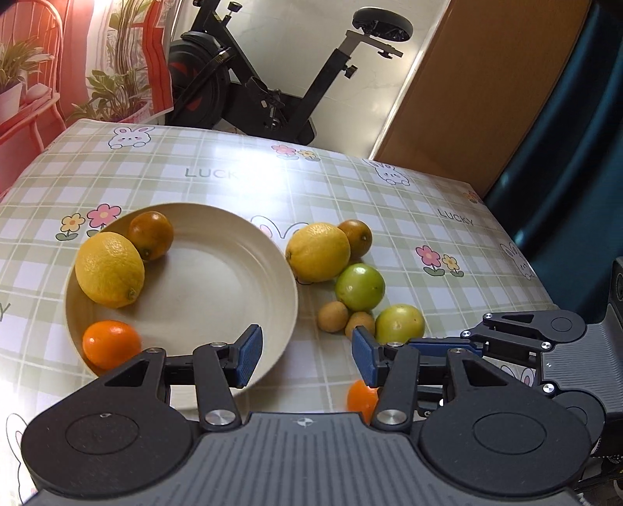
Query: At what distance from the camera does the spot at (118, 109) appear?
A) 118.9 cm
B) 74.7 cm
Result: B)
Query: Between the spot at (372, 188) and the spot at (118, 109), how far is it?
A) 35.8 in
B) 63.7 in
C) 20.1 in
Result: A)
